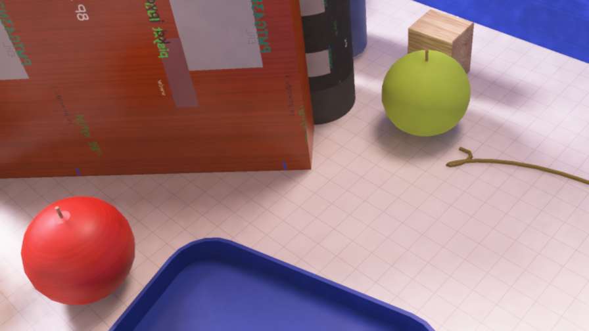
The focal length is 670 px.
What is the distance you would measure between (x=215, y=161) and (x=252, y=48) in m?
0.126

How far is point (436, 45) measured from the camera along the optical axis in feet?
2.014

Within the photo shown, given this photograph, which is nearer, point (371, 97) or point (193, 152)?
point (193, 152)

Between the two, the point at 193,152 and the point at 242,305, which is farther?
the point at 193,152

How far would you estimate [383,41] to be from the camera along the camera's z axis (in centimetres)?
71.0

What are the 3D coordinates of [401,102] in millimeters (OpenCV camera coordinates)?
(90, -53, 559)

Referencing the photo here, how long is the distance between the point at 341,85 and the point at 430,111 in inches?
3.64

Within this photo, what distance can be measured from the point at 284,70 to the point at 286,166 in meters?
0.104

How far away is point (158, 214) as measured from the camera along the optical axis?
0.567 m

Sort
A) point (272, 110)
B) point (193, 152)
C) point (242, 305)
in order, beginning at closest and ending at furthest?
1. point (242, 305)
2. point (272, 110)
3. point (193, 152)

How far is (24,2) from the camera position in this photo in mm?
482

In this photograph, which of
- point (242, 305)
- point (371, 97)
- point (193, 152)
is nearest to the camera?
point (242, 305)

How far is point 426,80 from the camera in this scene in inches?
21.67

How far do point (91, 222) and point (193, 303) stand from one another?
9.6 cm

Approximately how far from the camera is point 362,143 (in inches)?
23.67

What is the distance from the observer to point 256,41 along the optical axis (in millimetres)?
492

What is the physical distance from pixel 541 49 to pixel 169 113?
0.380 m

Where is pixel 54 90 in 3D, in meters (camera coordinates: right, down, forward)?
(-0.194, -0.061, 0.539)

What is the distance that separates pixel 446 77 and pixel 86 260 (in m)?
0.316

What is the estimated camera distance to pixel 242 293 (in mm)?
495

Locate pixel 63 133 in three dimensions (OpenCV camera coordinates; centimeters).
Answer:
(-19.9, -2.7, 57.3)

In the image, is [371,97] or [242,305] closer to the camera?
[242,305]

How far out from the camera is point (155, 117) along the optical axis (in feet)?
1.812
